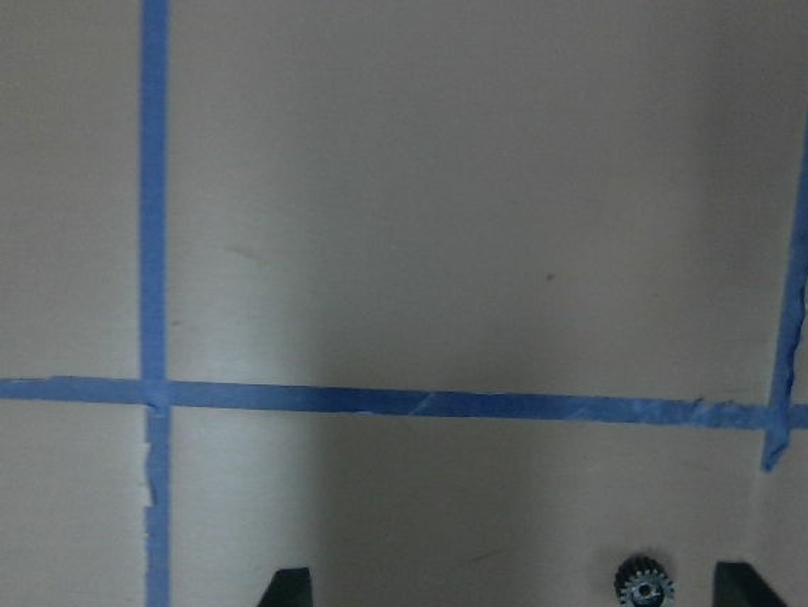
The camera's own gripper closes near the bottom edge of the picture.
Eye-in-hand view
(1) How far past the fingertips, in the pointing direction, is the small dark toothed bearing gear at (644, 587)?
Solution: Close to 9.9 cm.
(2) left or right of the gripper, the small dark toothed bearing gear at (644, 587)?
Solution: Looks like right.
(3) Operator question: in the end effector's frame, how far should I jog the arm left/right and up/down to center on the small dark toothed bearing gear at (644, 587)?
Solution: Move the gripper 6.2 cm to the right and 5.2 cm down.
